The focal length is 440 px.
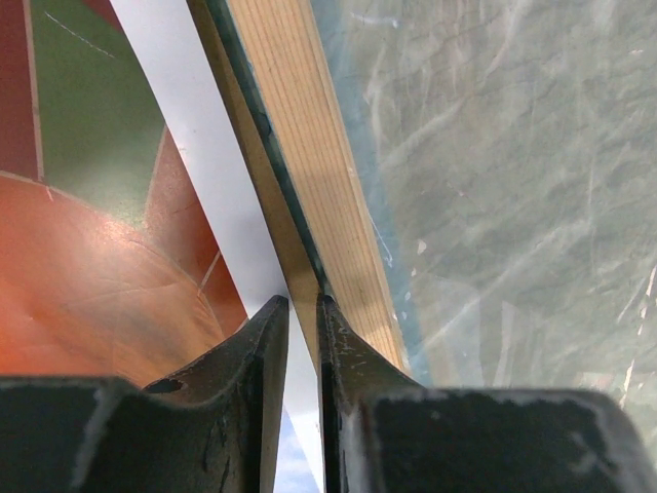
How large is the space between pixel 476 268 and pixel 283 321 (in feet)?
0.26

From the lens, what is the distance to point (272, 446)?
0.11 m

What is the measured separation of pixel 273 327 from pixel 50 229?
0.07 meters

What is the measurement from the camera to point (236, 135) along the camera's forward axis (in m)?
0.12

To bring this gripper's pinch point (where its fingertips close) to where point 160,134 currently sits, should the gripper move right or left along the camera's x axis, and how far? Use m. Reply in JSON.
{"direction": "left", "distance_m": 0.034}

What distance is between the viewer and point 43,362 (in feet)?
0.46

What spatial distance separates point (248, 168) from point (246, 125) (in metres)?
0.01

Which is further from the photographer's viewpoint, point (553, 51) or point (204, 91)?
point (553, 51)

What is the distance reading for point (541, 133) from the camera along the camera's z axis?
144 mm

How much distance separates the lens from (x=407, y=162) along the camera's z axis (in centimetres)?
13.9

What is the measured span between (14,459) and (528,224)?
0.16 metres

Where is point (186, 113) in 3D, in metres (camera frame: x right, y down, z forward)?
(-0.036, -0.034, 0.112)

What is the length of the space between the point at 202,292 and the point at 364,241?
0.06m

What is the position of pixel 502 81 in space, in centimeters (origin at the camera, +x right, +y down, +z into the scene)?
(5.2, -4.9, 13.2)

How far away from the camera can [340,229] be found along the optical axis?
141 millimetres

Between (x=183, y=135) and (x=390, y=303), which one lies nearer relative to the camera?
(x=183, y=135)

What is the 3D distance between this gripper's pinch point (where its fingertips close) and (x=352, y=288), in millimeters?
19

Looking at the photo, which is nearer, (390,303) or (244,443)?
(244,443)

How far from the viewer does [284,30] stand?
10.9 cm

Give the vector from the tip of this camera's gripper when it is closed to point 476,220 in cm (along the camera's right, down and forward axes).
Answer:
(6.1, -2.8, 0.7)

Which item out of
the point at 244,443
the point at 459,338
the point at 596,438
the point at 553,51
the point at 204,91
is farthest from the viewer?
the point at 459,338

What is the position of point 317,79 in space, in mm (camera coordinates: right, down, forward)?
(-3, -44, 118)

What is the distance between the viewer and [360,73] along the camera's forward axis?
0.400 ft

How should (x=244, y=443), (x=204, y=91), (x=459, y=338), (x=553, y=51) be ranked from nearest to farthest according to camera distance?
(x=244, y=443) < (x=204, y=91) < (x=553, y=51) < (x=459, y=338)

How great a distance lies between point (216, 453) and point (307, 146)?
90 mm

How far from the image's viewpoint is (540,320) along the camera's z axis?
190mm

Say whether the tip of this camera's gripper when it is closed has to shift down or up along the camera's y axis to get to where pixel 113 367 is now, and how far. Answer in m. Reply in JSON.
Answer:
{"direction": "down", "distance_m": 0.022}
